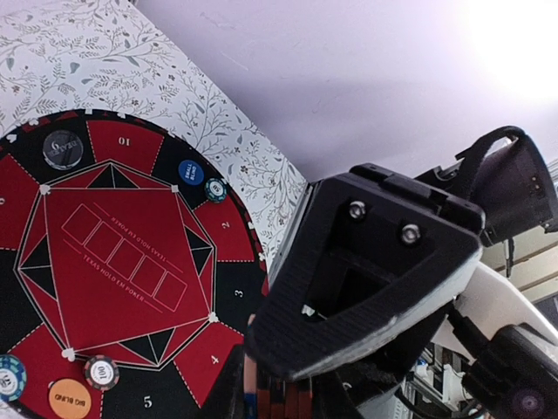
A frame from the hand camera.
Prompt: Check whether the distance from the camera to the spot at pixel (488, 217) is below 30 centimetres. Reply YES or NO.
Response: YES

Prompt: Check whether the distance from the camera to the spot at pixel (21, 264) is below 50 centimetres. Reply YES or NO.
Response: YES

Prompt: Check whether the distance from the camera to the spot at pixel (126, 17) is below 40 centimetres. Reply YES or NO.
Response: NO

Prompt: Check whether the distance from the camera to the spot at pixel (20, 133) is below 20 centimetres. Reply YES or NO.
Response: NO

